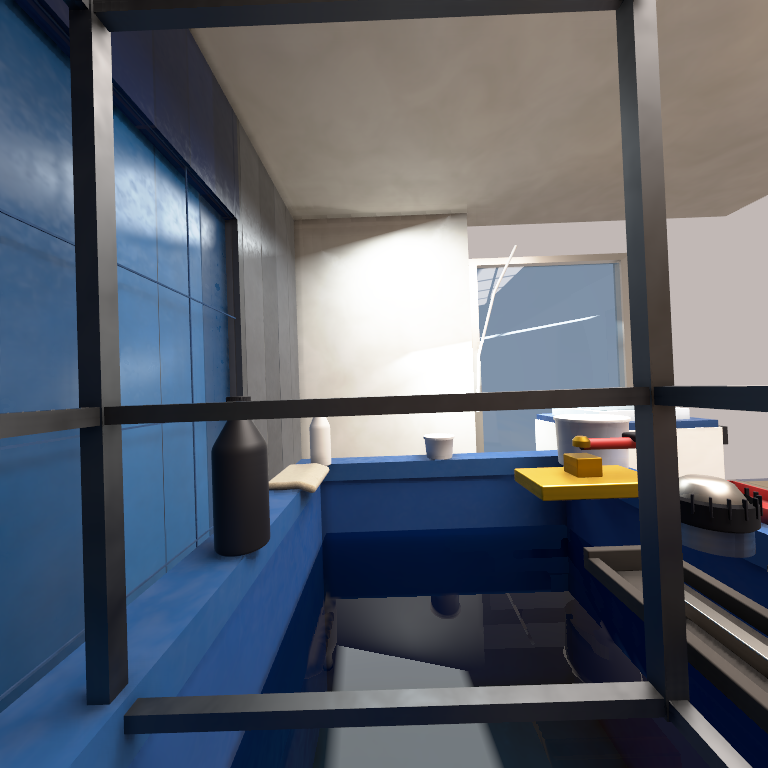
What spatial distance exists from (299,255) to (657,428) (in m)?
3.036

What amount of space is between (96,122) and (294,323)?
2.573m

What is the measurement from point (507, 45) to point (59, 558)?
253.7 centimetres

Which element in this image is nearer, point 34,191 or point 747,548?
point 747,548

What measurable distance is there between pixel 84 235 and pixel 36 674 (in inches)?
43.65

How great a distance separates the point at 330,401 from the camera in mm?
279

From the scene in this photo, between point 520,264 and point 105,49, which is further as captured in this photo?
point 520,264

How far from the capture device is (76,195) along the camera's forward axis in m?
0.280

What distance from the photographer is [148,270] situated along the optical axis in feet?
3.843

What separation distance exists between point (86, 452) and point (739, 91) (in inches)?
123.44

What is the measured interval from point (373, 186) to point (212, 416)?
8.747ft

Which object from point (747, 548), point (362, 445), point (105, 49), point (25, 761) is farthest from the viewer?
point (362, 445)

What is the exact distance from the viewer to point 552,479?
692mm

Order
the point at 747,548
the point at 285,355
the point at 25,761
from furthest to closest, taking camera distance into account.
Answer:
1. the point at 285,355
2. the point at 747,548
3. the point at 25,761

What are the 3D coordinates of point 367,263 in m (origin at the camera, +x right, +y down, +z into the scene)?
(-0.149, -1.091, 2.871)

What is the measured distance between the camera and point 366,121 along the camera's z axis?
1848 millimetres

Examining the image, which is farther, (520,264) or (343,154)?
(520,264)

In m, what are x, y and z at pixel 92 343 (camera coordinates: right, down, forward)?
(-0.256, -0.036, 0.279)

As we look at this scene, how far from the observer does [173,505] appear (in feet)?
4.130

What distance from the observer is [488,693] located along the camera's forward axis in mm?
285

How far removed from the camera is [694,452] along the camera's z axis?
1.743 meters

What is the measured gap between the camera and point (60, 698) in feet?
0.926

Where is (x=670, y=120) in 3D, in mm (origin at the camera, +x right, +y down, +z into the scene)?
(1737, -1597, 1923)
